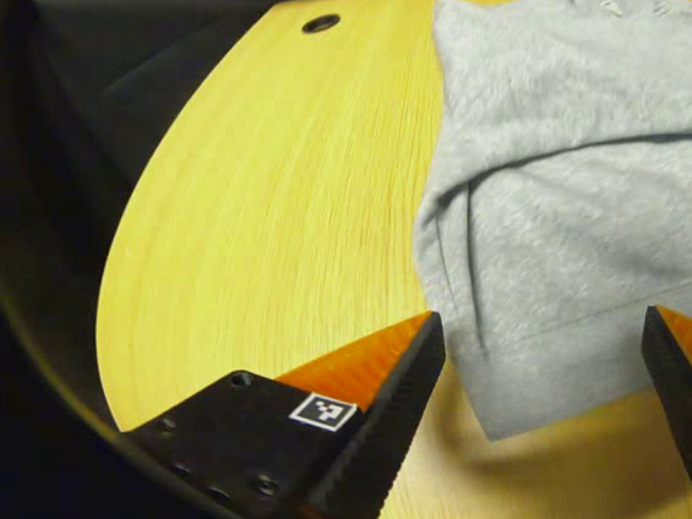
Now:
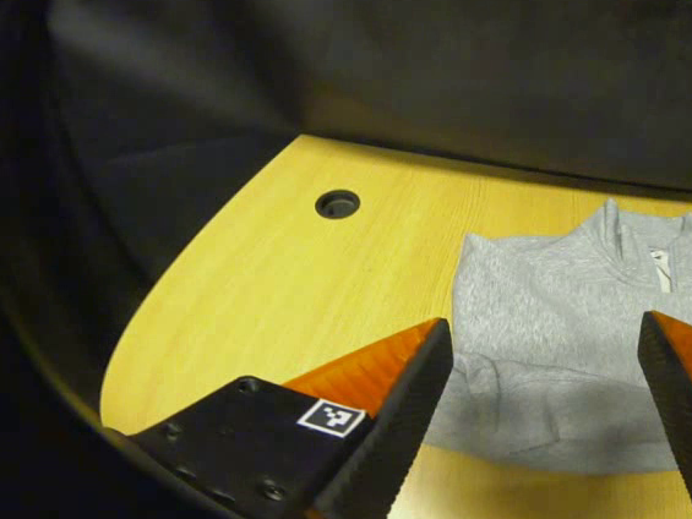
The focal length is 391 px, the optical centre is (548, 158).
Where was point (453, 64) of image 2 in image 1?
out of view
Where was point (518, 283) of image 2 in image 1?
[491, 26]
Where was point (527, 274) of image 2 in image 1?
[497, 21]
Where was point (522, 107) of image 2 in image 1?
out of view
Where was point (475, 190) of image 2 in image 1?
out of view
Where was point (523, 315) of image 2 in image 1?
[501, 42]
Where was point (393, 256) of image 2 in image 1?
[383, 34]
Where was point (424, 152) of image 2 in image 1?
out of view
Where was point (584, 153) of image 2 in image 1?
out of view
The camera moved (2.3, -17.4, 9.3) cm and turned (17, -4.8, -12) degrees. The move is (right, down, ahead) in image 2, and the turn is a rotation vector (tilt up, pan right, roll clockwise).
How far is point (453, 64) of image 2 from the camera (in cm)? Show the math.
Same point in image 1: out of view, so can't triangulate
Estimated depth ≈ 42.6 cm
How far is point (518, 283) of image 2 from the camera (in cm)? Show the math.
Same point in image 1: (491, 26)
Lens distortion: too large to triangulate
Estimated depth ≈ 34.1 cm
